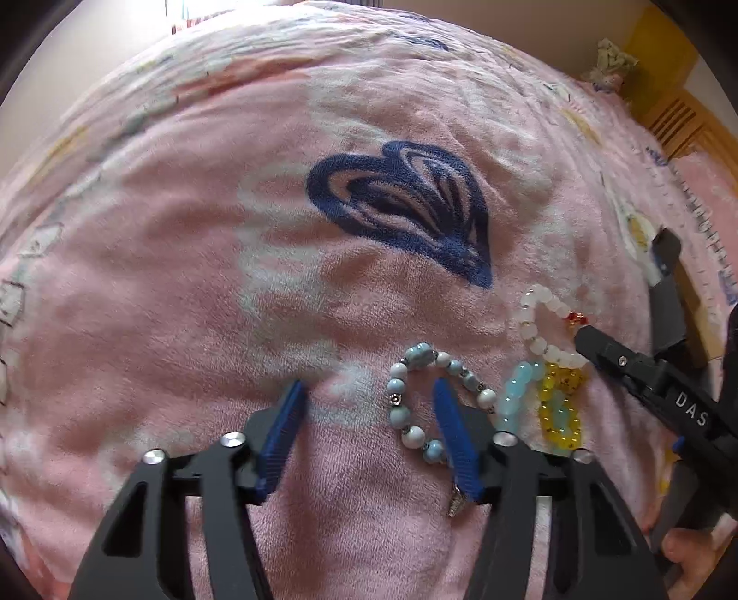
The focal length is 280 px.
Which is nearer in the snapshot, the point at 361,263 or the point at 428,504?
the point at 428,504

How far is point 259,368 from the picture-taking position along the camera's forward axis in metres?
0.12

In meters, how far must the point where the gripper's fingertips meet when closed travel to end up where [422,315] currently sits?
0.05

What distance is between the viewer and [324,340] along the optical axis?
0.413ft

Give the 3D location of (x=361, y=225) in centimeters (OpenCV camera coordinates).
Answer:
(-0.3, -5.0, 15.0)

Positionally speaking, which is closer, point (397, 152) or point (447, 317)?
point (447, 317)

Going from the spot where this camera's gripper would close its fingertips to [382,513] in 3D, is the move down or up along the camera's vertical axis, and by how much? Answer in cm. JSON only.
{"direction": "down", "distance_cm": 4.9}

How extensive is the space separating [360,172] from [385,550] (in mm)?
203

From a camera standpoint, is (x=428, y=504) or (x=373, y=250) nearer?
(x=428, y=504)

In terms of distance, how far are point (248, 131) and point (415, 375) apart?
20.0 cm

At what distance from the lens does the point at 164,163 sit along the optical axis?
14.2 cm

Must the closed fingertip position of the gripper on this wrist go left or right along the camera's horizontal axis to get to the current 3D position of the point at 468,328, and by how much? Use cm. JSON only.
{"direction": "right", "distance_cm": 5.3}

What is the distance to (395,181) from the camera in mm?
164

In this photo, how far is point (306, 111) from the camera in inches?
7.05

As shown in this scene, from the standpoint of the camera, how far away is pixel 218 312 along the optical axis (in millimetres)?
120

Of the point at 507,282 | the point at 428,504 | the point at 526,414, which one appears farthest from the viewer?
the point at 507,282

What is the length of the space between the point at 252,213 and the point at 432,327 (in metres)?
0.11

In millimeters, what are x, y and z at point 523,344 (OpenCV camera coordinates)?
(90, 15, 146)

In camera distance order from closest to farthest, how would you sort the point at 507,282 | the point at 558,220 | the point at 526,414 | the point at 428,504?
the point at 428,504
the point at 526,414
the point at 507,282
the point at 558,220

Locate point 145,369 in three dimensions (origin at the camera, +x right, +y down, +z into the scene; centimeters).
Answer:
(-10.5, 2.5, 10.3)

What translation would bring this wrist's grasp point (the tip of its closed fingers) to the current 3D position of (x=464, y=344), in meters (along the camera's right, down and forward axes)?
(0.050, -0.021, 0.009)

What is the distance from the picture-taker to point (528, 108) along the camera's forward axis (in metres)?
0.27

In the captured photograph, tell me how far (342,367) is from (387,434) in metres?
0.04

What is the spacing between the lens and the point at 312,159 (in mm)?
159

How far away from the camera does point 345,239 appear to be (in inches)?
5.71

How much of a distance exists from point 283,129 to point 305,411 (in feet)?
0.62

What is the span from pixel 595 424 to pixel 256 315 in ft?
0.70
